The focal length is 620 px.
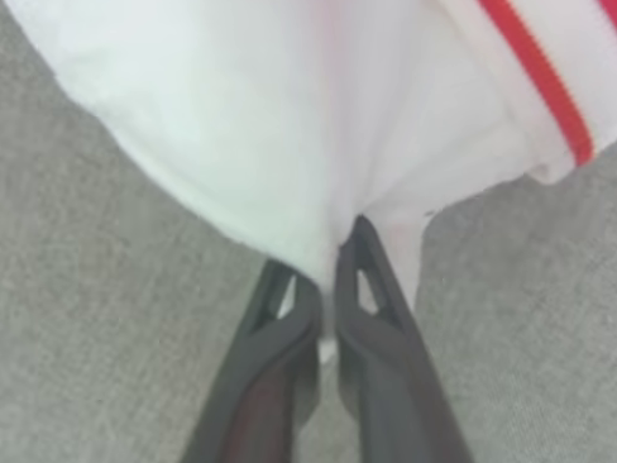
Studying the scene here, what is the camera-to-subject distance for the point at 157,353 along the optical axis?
16.4cm

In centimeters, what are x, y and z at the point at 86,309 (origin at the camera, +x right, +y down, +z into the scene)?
(-5.6, 2.0, 16.5)

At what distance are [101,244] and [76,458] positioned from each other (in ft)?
0.212

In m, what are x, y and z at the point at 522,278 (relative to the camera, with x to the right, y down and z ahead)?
(0.050, 0.011, 0.143)

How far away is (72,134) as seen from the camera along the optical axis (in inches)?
5.96

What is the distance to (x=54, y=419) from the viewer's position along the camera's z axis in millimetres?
177

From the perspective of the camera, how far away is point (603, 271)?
0.459ft

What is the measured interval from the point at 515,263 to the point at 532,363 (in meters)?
0.027

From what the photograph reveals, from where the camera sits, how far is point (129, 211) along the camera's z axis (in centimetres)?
15.4

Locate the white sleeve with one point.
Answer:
[234,29]

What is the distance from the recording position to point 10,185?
15.9 cm

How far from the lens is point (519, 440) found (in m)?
0.157

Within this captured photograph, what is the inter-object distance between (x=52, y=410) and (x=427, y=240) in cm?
11.3

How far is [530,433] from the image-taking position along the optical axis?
6.15 inches

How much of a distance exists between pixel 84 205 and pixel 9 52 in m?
0.040
